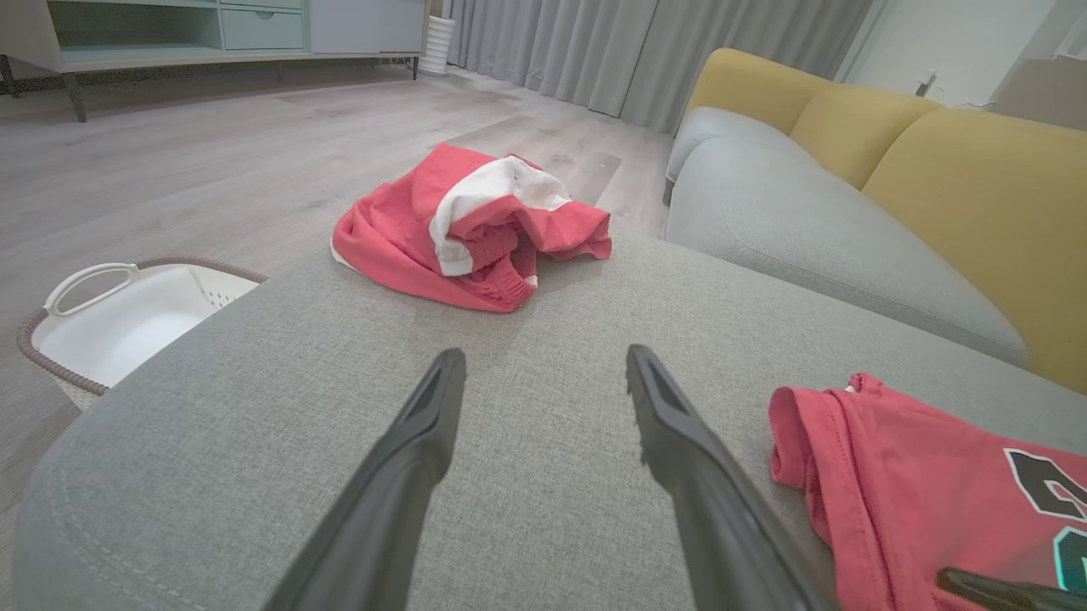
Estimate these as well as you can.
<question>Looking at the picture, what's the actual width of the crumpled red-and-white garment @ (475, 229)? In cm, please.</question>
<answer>9.8</answer>
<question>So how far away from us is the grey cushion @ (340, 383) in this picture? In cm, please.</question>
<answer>22.1</answer>
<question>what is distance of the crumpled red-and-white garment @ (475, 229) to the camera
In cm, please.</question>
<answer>23.7</answer>
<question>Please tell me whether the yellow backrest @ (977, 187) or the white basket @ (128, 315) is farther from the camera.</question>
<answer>yellow backrest</answer>
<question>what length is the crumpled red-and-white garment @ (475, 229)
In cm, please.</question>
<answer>22.0</answer>
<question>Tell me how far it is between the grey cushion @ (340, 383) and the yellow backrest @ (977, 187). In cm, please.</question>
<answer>139.5</answer>
